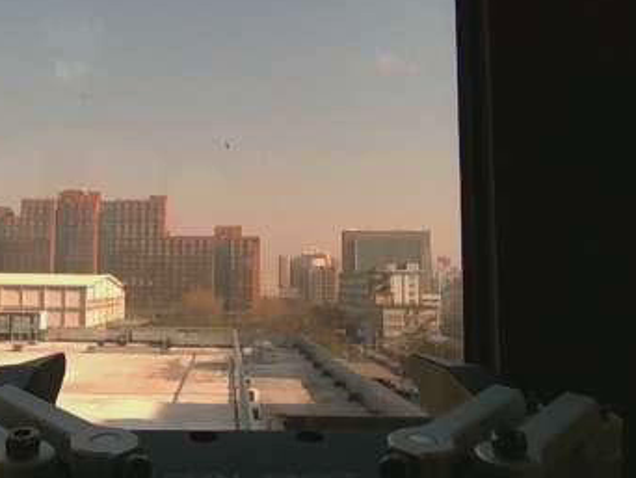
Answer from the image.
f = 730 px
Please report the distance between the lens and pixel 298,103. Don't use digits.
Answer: Fifty-one centimetres.
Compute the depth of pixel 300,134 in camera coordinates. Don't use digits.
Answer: Fifty-one centimetres.
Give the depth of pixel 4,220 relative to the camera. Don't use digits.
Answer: Forty-nine centimetres.
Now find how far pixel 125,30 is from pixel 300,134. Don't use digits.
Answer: Fourteen centimetres.
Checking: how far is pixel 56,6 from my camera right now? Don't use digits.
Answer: Forty-eight centimetres.
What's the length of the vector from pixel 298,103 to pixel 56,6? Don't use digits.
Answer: Eighteen centimetres.
